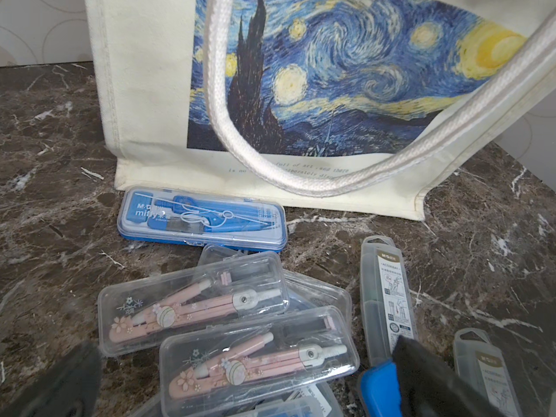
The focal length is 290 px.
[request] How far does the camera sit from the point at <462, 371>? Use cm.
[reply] 27.1
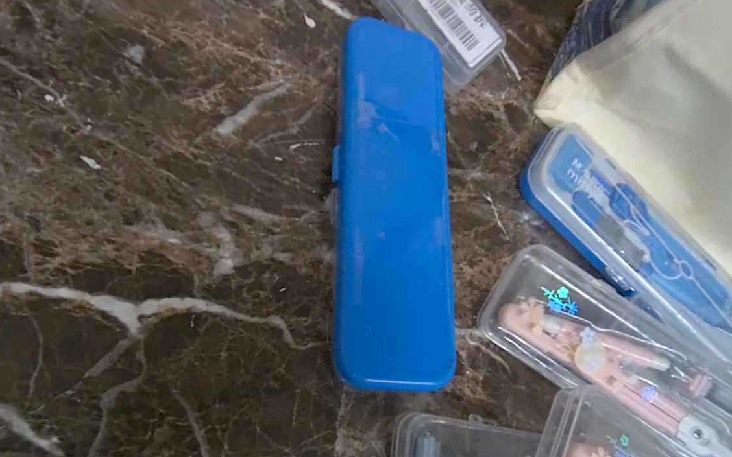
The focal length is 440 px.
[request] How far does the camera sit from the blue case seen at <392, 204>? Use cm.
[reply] 19.0
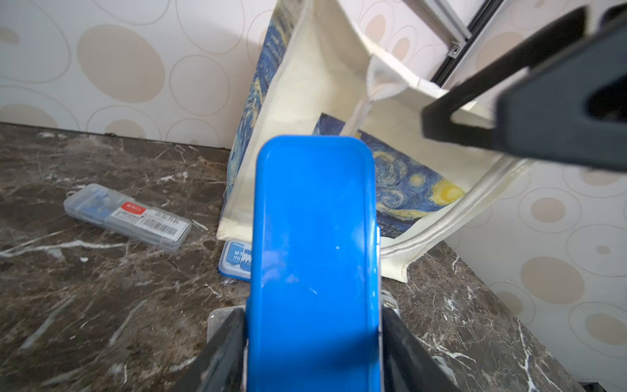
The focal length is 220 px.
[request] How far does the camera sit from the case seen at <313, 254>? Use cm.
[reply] 8.2
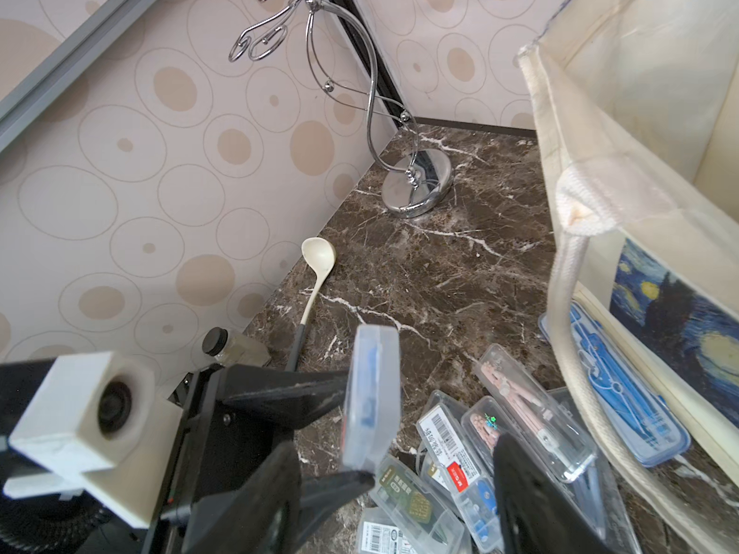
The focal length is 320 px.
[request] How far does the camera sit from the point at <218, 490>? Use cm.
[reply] 16.7
